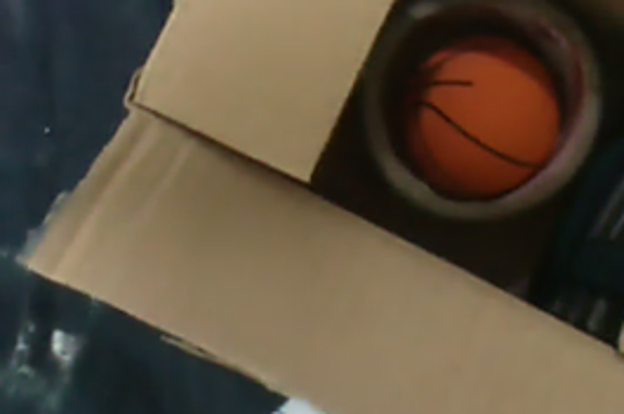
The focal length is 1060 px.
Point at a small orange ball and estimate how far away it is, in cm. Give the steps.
Pixel: (483, 114)
Edge pixels: (458, 40), (502, 194)
Apparent size = √((502 − 458)² + (194 − 40)²) = 160 px
Actual size ≈ 5.8 cm
Depth = focal length × actual size / apparent size = 1060 × 5.8 / 160 = 38.4 cm
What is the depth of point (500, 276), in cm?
42.6
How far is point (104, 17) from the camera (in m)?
0.44
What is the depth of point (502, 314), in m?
0.29
